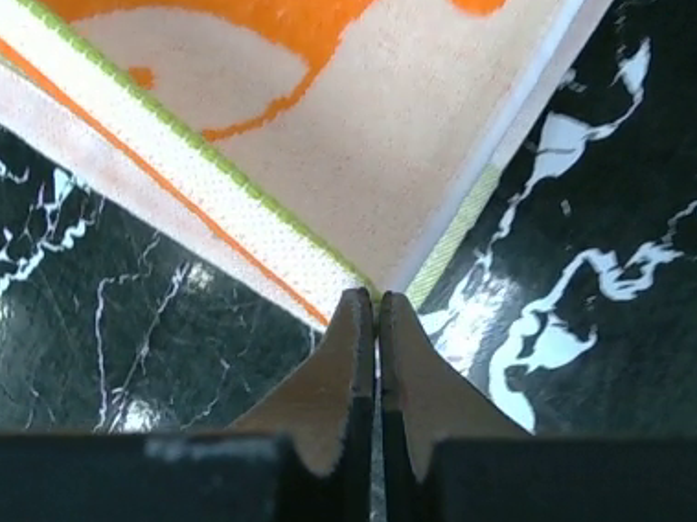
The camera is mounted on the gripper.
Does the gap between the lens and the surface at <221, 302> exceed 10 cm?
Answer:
Yes
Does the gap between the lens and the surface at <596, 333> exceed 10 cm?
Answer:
Yes
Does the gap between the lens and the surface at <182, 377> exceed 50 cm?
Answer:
No
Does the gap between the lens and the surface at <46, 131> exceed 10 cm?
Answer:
Yes
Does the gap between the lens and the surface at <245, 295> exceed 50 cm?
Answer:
No
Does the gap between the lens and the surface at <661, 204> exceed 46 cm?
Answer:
No
